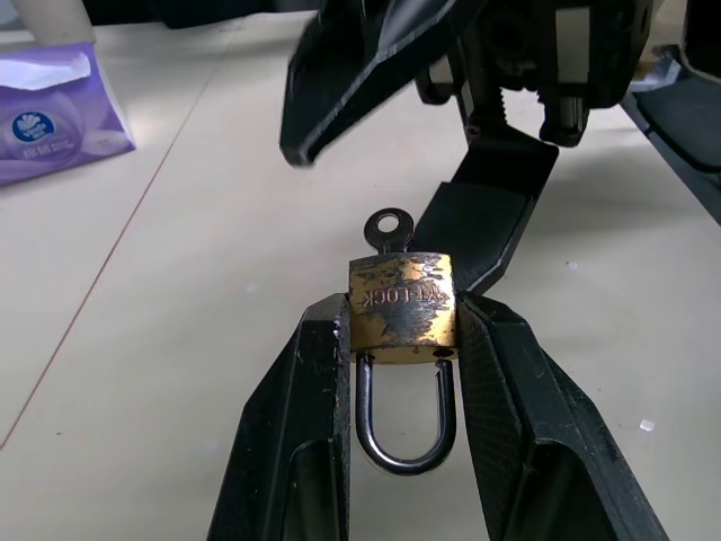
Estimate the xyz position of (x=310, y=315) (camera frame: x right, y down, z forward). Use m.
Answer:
(-0.009, 0.008, 0.083)

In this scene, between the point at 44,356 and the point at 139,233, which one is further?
the point at 139,233

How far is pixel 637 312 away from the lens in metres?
0.211

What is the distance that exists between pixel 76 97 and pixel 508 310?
0.343 metres

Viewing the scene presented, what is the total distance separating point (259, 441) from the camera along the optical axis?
6.0cm

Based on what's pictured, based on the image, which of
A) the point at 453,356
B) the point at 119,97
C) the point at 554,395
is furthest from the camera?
the point at 119,97

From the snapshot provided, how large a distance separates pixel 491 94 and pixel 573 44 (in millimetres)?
29

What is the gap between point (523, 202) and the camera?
0.128 m

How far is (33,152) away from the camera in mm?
315

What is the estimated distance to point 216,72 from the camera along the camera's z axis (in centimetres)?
45.9

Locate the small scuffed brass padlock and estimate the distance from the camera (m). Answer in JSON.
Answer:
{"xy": [401, 307], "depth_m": 0.095}

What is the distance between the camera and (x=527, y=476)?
0.061 m

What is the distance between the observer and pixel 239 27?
0.561 m

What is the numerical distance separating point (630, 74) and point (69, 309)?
0.270 meters

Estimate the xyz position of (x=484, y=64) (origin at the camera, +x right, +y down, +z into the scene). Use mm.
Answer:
(35, -58, 124)

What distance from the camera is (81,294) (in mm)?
247

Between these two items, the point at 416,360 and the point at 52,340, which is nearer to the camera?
the point at 416,360
